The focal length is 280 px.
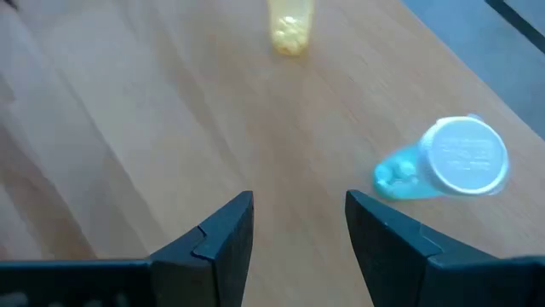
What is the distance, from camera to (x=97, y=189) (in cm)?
29.5

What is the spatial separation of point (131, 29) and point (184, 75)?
0.047 m

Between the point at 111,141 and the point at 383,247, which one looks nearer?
the point at 383,247

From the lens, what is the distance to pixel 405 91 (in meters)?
0.166

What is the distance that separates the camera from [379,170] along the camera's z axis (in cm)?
14.5

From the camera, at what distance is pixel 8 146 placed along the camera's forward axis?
12.00 inches

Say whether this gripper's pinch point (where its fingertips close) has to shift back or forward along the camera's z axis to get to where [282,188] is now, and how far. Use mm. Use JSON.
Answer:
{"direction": "forward", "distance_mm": 42}

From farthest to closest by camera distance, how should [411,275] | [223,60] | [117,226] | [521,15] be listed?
[521,15] → [117,226] → [223,60] → [411,275]

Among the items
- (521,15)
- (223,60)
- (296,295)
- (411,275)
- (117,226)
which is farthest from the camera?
(521,15)

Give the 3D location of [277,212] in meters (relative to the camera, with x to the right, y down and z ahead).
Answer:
(0.000, 0.031, 0.147)

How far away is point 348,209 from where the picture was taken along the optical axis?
103 mm

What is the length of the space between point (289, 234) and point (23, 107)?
35.8 cm

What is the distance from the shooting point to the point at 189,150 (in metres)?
0.154

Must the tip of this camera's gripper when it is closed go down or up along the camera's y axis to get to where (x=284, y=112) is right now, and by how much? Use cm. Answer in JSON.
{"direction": "up", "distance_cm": 4.3}

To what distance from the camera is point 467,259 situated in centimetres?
5.7

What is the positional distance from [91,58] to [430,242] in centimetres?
19.7

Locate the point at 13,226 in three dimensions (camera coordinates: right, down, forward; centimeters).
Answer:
(-27.6, 7.5, 28.5)

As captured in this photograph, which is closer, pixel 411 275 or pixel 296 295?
pixel 411 275

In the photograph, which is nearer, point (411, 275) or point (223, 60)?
point (411, 275)

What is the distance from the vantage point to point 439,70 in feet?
0.554

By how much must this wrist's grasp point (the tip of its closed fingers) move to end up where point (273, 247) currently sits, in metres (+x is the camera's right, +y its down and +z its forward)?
(-0.012, 0.030, 0.033)

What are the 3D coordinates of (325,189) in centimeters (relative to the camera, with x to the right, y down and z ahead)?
(2.7, 2.0, 15.3)

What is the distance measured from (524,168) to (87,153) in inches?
15.07

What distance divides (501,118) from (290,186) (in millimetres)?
132

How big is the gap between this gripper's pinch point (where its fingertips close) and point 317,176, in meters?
0.047

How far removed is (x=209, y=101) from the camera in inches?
6.39

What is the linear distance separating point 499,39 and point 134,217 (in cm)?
171.8
